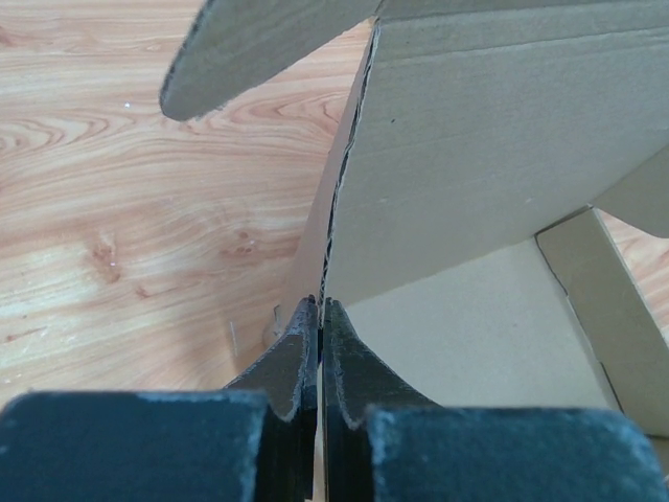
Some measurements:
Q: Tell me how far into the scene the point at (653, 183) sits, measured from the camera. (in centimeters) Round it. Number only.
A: 30
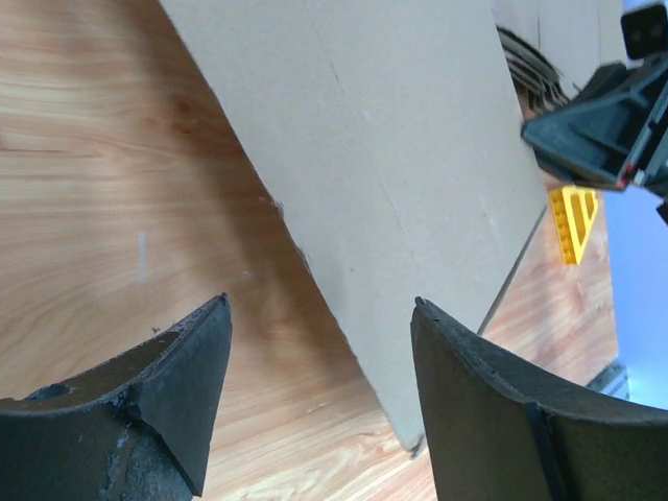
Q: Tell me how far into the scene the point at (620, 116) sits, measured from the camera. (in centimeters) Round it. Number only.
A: 33
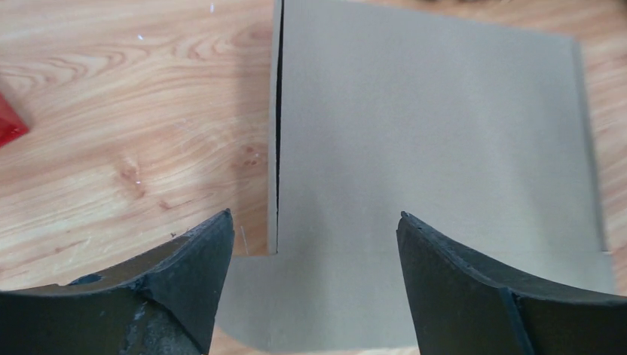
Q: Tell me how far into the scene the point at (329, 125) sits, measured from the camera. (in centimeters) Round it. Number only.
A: 22
